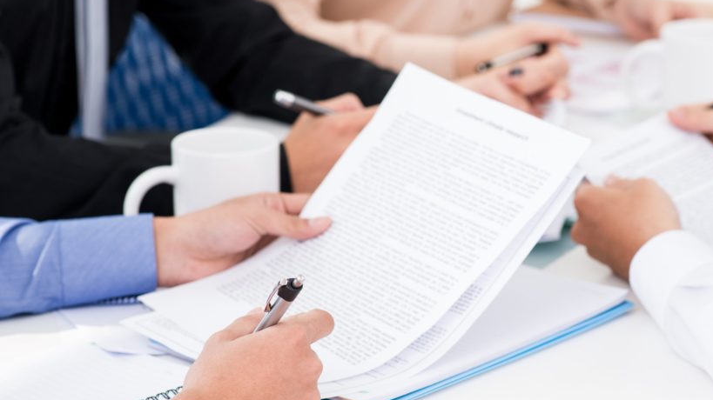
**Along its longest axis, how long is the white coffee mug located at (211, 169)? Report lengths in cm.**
13 centimetres.

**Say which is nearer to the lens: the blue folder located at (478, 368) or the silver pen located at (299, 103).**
The blue folder.

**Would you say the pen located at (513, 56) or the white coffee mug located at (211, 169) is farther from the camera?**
The pen.

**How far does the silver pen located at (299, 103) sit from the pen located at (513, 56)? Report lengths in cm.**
37 centimetres.

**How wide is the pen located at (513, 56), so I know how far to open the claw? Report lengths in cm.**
1 centimetre.

